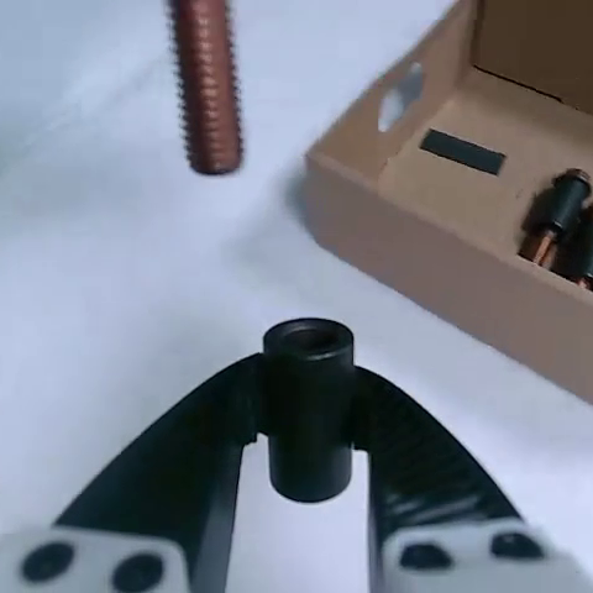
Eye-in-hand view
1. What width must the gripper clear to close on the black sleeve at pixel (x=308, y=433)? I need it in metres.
It measures about 0.020 metres.
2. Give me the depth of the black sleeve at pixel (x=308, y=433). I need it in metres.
0.128 metres from the camera.
